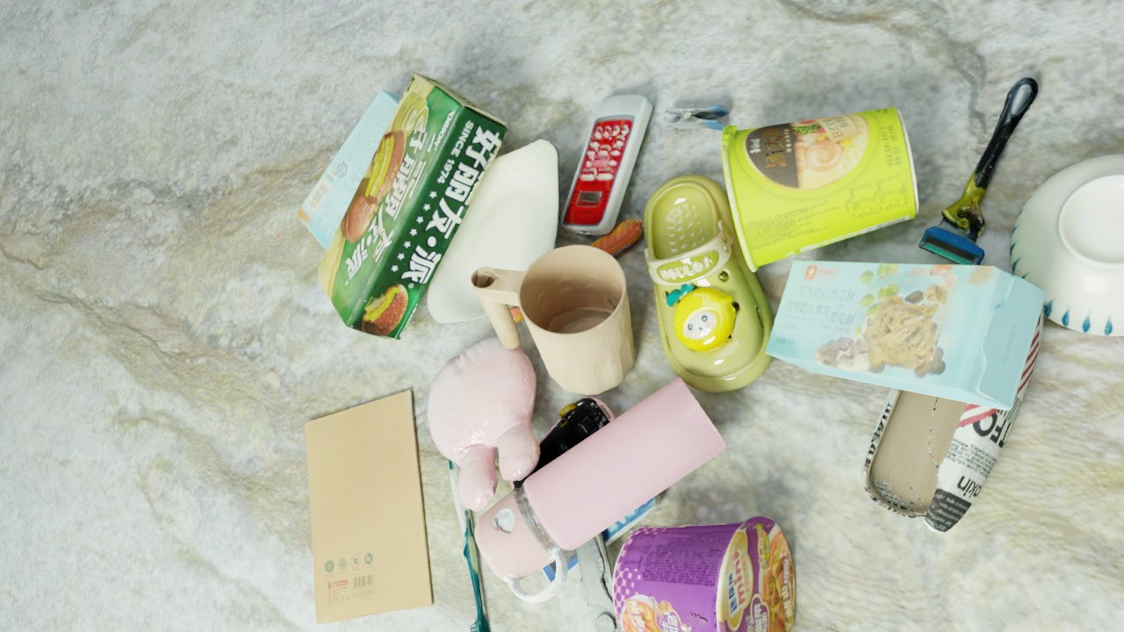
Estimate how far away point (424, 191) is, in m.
0.756
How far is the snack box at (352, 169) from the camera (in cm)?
86.6
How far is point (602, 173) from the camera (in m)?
0.712
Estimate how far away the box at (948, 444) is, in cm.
53.5
